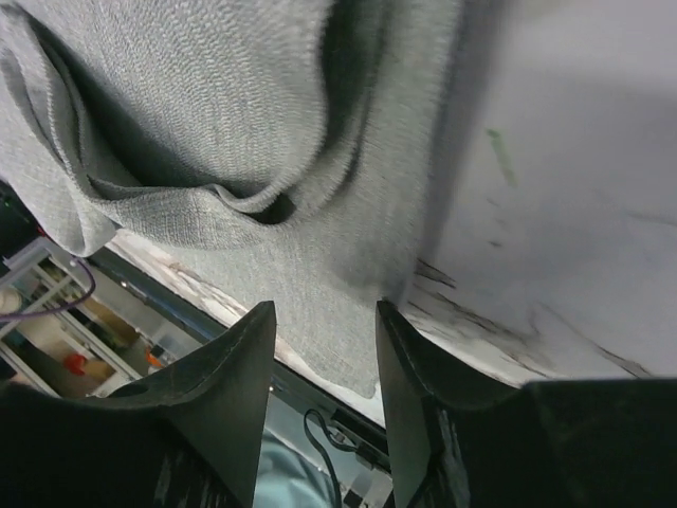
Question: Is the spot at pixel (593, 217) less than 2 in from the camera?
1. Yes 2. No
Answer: 2.

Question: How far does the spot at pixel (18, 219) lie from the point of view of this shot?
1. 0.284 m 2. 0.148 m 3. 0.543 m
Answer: 3.

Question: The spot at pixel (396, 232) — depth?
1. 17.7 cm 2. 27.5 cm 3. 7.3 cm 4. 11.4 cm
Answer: 4.

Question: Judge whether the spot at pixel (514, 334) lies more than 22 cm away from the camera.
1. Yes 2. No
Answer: 2.

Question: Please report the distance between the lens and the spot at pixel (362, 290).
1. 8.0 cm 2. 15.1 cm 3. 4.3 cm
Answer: 2.

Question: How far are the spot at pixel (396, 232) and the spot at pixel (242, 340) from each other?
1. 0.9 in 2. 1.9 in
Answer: 2.

